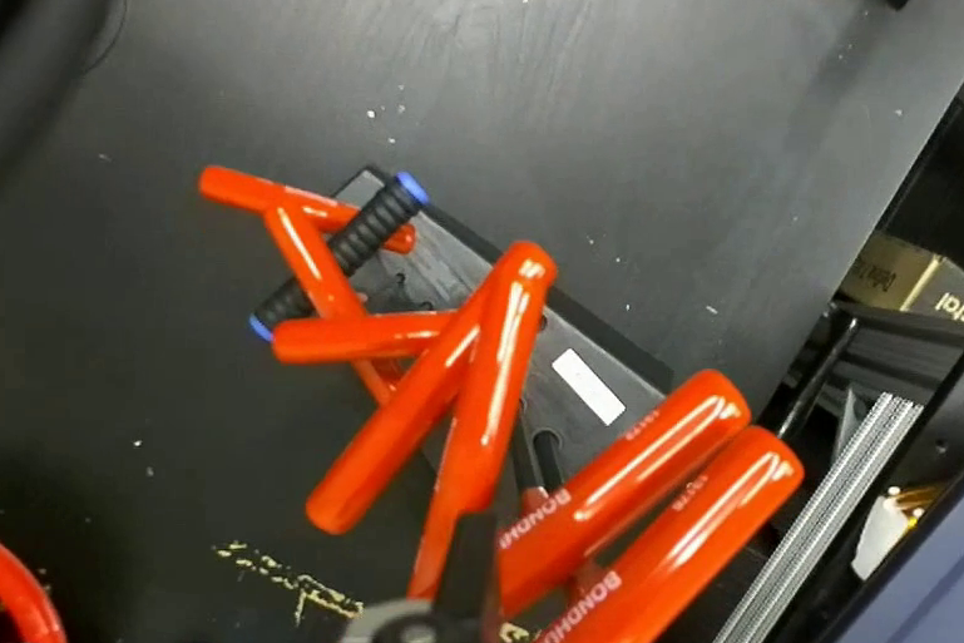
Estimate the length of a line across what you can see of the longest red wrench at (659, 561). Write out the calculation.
True span ~ 1.9 cm
Endpoints: (637, 540), (695, 597)
Span in pixels = sqrt((695 - 637)**2 + (597 - 540)**2) = 81 px
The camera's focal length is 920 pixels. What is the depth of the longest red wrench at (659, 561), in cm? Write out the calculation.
Distance from the camera = focal length * true span / span in pixels = 920 * 1.9 / 81 = 21.6 cm
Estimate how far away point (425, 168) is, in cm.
48.4
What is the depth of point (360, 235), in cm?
32.0
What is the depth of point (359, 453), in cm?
26.2
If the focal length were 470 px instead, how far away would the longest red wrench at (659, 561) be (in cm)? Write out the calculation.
Distance from the camera = focal length * true span / span in pixels = 470 * 1.9 / 81 = 11.0 cm
